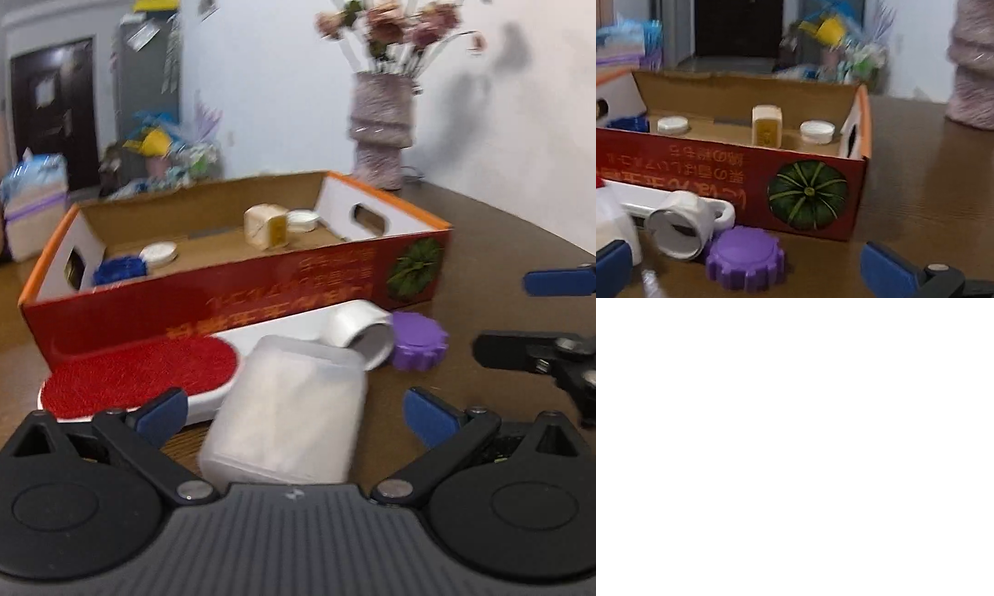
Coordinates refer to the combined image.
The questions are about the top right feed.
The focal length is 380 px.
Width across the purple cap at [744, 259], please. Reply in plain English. The breadth of the purple cap at [744, 259] is about 5.1 cm.
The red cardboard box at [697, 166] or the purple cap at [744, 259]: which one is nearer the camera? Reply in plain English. Comparing the red cardboard box at [697, 166] with the purple cap at [744, 259], the nearer to the camera is the purple cap.
